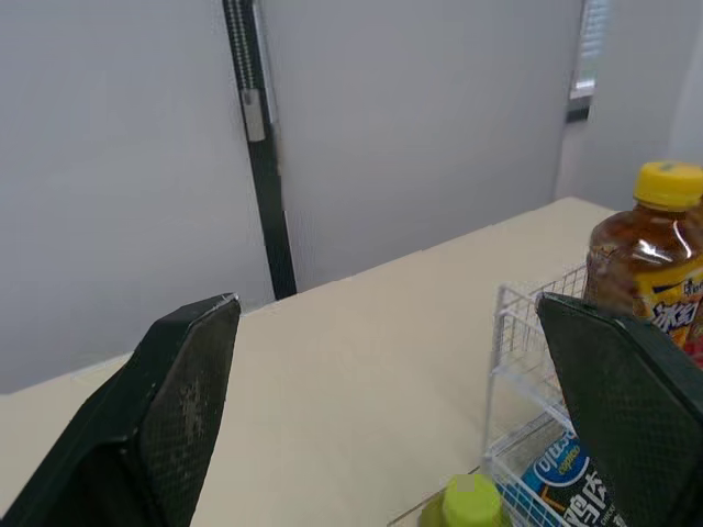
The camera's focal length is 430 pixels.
<question>From the camera, how far is the spot at pixel [255, 202] (millimetres)? Roughly is fine.</question>
<answer>772 mm</answer>
<question>Quick one: the spot at pixel [439, 453] or the spot at pixel [254, 33], which is farther out from the camera?</question>
<answer>the spot at pixel [254, 33]</answer>
<question>What distance is the spot at pixel [461, 450] from the camera at (millimetres)? Roughly is fine.</question>
<answer>394 mm</answer>
<question>Judging from the image, how far is the spot at pixel [439, 453] from the spot at pixel [254, 33] (millimetres)? Roughly is fine.</question>
<answer>619 mm</answer>
<question>the spot at pixel [281, 158] vs the spot at pixel [667, 392], which is further away</question>
<answer>the spot at pixel [281, 158]</answer>
<question>What depth would a depth sensor at the camera report for the spot at pixel [147, 345] (millimetres)? Roughly is fine.</question>
<answer>70 mm</answer>
